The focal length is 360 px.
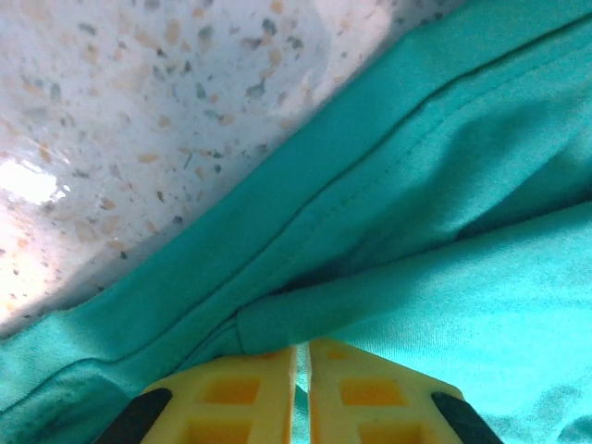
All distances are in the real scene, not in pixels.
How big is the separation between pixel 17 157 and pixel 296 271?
0.06m

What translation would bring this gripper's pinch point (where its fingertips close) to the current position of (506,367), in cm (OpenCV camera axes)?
(6.0, 0.8, 1.0)

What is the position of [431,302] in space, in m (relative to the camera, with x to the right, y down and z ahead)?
(0.031, 0.019, 0.082)

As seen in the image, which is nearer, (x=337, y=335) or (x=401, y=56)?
(x=401, y=56)

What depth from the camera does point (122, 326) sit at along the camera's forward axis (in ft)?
0.25

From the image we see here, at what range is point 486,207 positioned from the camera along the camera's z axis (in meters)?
0.08

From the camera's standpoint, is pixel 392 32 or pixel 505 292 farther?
pixel 505 292

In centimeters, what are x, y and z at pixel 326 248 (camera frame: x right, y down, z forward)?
(0.7, 0.6, 7.6)

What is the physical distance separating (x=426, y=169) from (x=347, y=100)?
0.02 m

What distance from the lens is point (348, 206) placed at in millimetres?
72

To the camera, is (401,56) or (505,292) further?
(505,292)

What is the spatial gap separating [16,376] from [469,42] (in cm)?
11.3

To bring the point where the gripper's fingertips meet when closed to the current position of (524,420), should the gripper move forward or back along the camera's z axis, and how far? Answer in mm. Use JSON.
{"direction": "forward", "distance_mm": 28}

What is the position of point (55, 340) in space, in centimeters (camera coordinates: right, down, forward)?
(-5.1, 2.5, 7.5)

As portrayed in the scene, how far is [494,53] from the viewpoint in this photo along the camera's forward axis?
0.212 ft

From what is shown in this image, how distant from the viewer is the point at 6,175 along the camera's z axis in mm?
62

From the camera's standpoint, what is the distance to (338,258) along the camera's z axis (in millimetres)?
79

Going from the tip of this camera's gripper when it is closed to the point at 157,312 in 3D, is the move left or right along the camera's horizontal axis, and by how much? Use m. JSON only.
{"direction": "left", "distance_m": 0.030}

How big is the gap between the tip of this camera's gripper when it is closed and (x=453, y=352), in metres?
0.04

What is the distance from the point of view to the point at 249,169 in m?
0.07

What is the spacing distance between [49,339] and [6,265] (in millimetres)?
17

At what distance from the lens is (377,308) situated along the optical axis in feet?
0.26

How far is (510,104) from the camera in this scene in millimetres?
70

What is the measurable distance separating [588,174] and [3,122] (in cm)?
11.4

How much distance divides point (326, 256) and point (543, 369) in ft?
0.28
